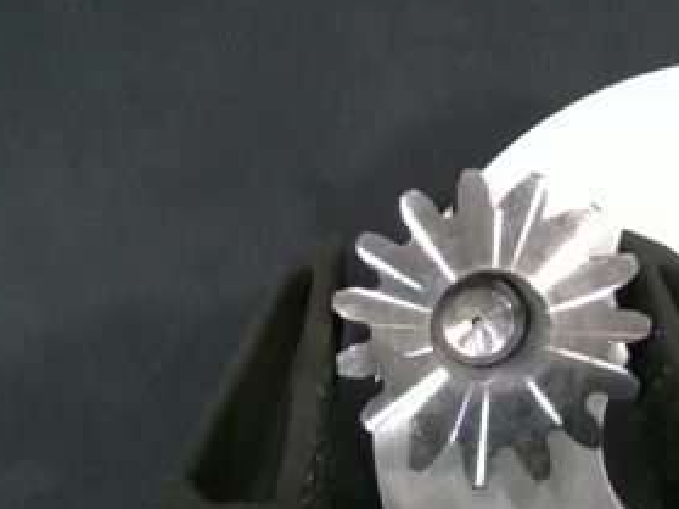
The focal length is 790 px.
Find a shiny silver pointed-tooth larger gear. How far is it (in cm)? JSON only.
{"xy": [500, 329], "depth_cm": 10.2}
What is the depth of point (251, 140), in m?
0.157
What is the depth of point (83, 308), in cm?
16.6
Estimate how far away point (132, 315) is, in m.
0.165
